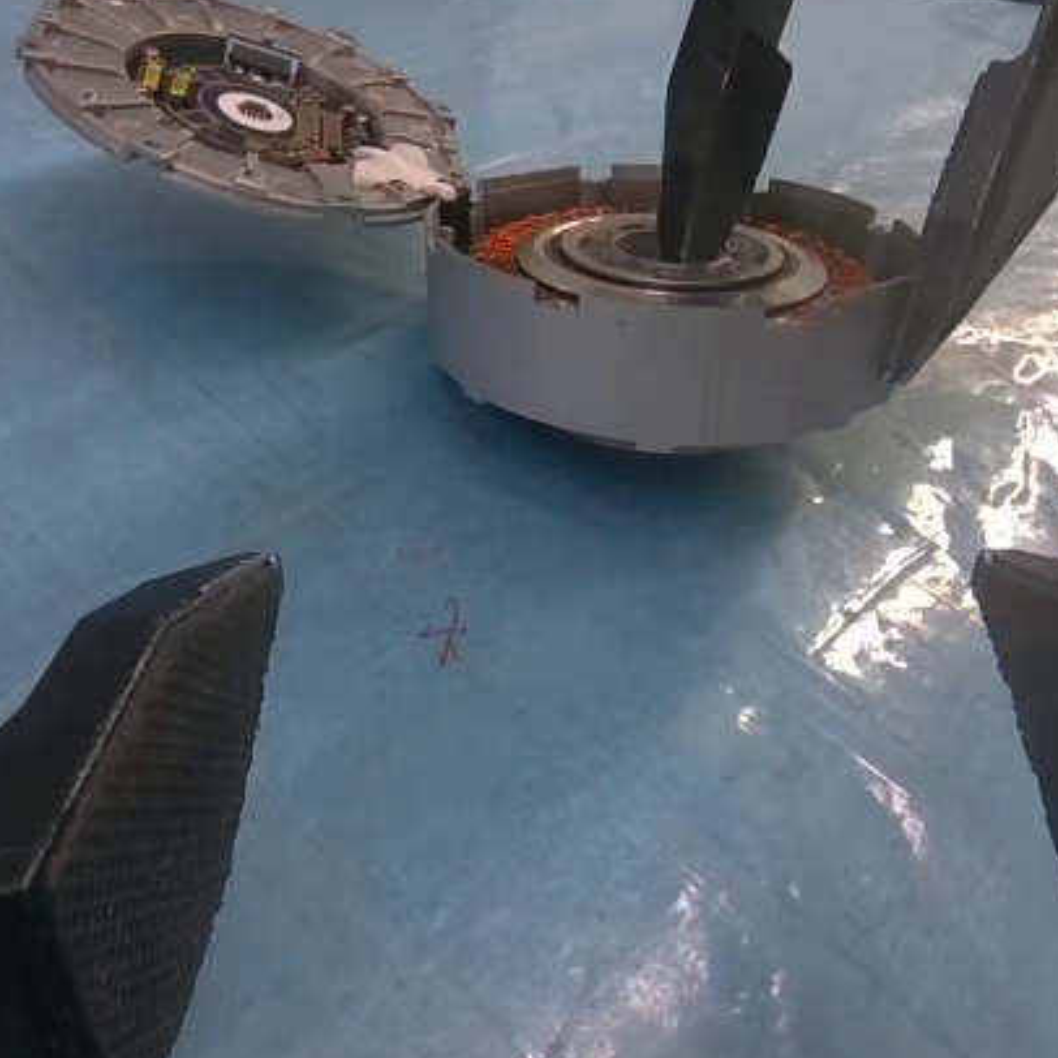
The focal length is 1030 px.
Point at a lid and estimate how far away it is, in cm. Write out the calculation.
Location: (259, 108)
Edges: (29, 28), (465, 176)
Size in the image = √((465 − 29)² + (176 − 28)²) = 460 px
Real size ≈ 8.9 cm
Depth = focal length × real size ÷ size in the image = 1030 × 8.9 ÷ 460 = 19.9 cm
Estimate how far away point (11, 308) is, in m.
0.206
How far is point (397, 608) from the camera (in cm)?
16.6
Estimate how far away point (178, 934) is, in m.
0.075
